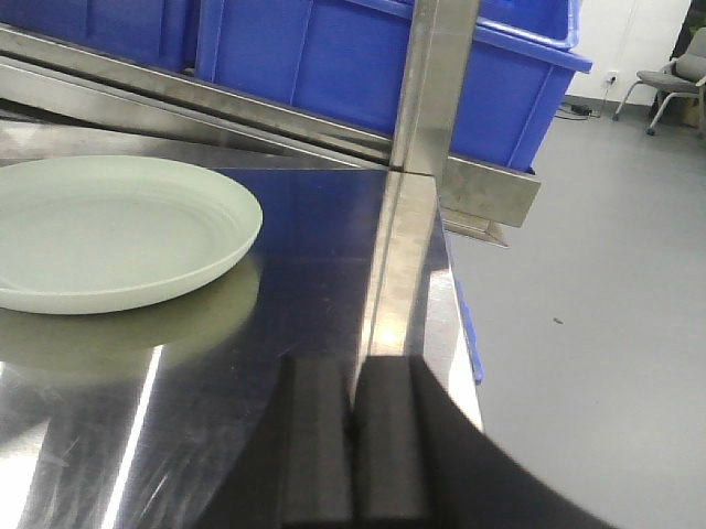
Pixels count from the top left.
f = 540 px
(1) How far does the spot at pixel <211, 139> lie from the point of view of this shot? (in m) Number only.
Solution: 0.627
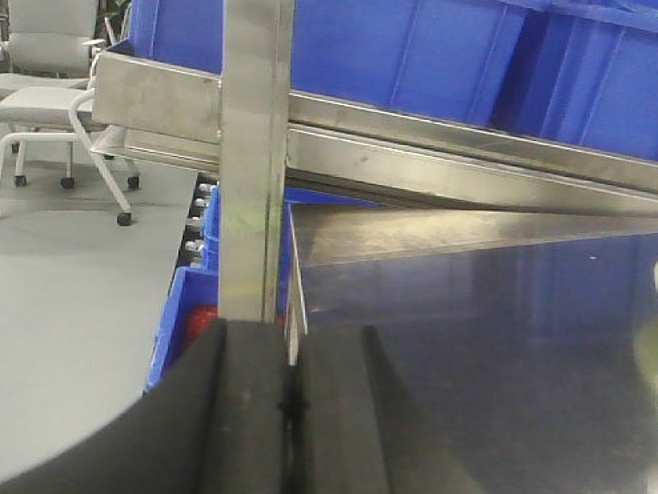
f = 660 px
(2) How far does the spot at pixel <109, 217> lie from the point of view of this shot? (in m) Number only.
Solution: 2.288
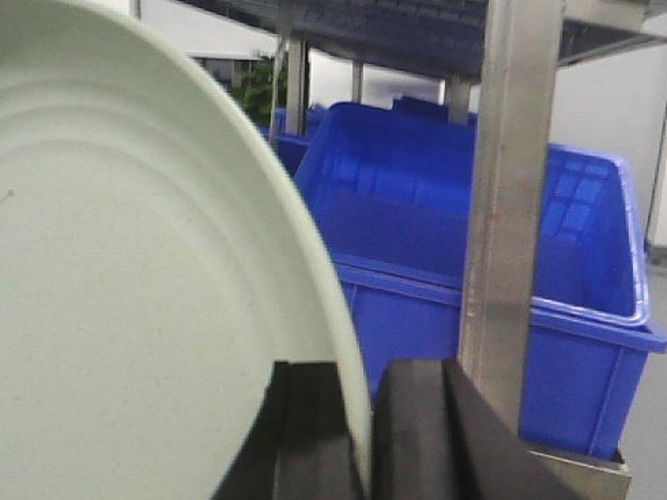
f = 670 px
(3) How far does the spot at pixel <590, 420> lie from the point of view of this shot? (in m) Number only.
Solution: 0.715
